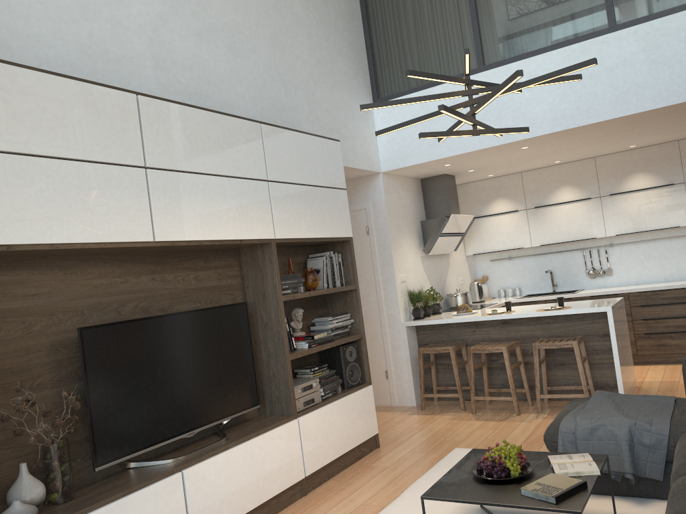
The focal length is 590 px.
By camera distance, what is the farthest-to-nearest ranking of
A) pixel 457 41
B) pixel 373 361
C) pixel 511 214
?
pixel 511 214 → pixel 373 361 → pixel 457 41

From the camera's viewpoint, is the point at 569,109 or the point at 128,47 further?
the point at 569,109

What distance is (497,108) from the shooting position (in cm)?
543

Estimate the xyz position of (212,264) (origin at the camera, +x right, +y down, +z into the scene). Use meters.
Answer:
(-0.85, 0.05, 3.87)

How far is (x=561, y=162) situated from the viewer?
23.2ft

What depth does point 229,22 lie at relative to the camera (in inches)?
171

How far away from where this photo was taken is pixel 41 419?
8.56 ft

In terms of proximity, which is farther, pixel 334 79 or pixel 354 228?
pixel 354 228

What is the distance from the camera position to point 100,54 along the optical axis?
11.0 feet

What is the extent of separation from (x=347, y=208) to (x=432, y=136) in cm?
199

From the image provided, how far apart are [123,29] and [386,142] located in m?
3.07

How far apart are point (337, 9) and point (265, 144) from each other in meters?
2.47

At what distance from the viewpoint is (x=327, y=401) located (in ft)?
13.8

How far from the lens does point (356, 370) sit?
15.3 ft

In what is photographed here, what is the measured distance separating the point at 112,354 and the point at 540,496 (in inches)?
83.5

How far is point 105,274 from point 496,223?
5.49 metres

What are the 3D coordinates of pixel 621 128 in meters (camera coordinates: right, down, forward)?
(2.53, -1.17, 5.39)

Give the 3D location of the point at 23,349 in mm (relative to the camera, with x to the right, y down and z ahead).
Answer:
(-1489, 432, 2765)

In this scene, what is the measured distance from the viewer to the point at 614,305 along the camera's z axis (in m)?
5.14

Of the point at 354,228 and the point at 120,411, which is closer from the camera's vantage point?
the point at 120,411

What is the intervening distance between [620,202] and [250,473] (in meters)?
5.36

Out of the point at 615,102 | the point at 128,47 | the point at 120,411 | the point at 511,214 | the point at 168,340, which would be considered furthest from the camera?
the point at 511,214

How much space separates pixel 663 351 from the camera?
6.41m
